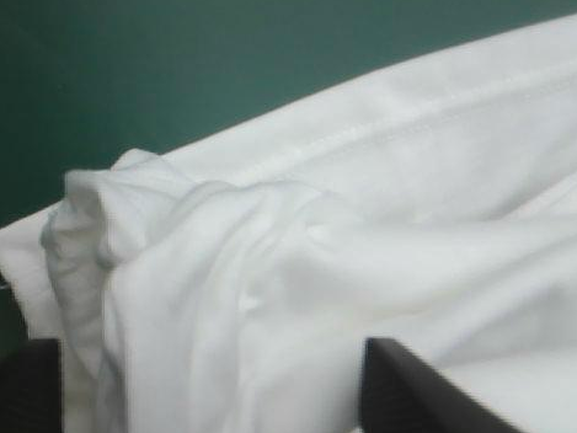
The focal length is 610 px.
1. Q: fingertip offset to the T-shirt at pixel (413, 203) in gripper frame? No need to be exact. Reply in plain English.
6 centimetres to the right, 1 centimetre up and 8 centimetres forward to reach the T-shirt at pixel (413, 203).
